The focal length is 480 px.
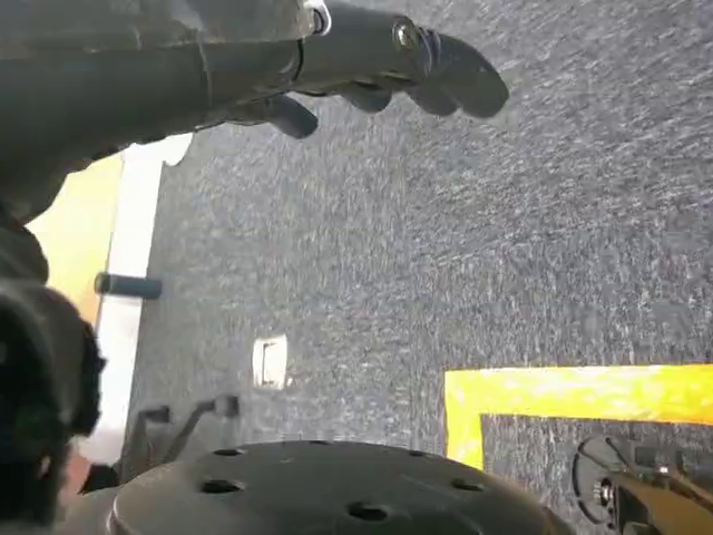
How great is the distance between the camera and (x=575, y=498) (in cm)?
49.5

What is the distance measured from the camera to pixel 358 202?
31.67 inches

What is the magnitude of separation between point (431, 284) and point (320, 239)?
0.858 ft

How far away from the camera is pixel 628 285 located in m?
0.494

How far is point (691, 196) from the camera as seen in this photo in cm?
46.6

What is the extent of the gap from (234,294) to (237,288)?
0.69 inches

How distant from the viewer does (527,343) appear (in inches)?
22.21

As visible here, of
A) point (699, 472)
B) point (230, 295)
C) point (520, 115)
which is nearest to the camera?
point (699, 472)

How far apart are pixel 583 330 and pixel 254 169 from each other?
769 mm

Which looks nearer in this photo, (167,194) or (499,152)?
(499,152)

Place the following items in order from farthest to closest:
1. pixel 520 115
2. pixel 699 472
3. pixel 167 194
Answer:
pixel 167 194 → pixel 520 115 → pixel 699 472

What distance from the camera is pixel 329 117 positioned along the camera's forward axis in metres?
0.890

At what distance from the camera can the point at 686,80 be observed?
487mm

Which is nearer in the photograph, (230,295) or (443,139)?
(443,139)

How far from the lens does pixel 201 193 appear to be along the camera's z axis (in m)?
1.224

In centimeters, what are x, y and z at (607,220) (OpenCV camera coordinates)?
(28.3, -5.3, 52.0)

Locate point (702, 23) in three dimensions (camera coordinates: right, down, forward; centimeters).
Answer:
(37.1, -26.2, 48.7)

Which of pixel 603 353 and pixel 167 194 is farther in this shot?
pixel 167 194

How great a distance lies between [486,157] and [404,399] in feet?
1.172

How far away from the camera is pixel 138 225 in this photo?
4.823 ft

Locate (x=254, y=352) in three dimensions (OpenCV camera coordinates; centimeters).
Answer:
(-19.9, 16.7, 94.9)

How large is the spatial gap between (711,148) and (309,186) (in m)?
0.631

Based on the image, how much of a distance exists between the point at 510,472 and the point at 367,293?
0.333 m
